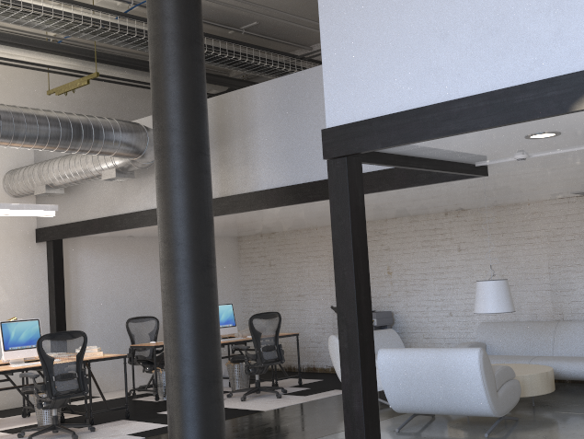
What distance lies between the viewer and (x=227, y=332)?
431 inches

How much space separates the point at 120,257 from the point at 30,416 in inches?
121

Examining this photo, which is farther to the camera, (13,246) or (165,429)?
(13,246)

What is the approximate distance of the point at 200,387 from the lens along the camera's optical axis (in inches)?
286

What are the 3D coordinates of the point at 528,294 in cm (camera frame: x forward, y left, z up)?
(1056, -303, -96)

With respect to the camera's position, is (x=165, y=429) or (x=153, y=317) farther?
(x=153, y=317)

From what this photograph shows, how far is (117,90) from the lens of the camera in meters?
12.5

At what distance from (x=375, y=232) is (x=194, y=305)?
17.4ft

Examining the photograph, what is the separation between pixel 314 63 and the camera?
1267 cm

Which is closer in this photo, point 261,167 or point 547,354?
point 261,167

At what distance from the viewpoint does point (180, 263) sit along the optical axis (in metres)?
7.34

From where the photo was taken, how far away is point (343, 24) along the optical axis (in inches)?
202

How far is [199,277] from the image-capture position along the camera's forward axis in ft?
24.2

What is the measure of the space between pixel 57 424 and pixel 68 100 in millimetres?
5273

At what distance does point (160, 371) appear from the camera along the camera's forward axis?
10.6 meters

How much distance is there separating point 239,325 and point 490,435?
7259 millimetres

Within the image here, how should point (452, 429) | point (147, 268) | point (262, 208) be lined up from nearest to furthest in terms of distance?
point (452, 429), point (262, 208), point (147, 268)

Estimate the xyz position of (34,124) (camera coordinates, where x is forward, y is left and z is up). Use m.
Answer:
(7.35, 2.34, 0.86)

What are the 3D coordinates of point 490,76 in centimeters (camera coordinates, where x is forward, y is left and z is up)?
(444, -107, 77)

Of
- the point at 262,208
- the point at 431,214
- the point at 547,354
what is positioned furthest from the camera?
the point at 431,214

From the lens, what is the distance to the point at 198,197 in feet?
24.4

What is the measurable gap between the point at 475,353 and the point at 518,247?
13.0ft

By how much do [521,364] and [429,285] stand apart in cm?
268
